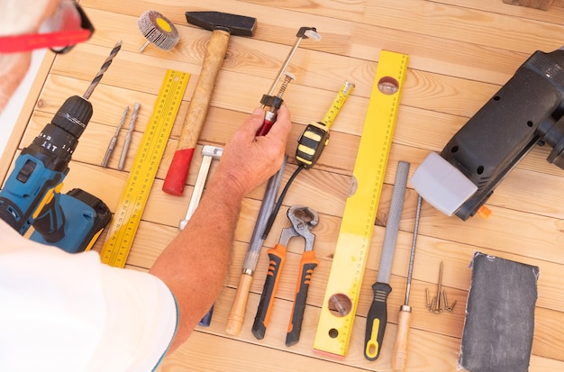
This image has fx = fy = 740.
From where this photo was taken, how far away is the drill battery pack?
0.950 metres

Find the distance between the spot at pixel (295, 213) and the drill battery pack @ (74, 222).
0.284 metres

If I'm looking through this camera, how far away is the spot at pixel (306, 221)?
0.976 metres

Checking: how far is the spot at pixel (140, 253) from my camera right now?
0.983 metres

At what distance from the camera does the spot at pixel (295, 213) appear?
0.977 metres

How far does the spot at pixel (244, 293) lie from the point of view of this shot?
0.938 metres

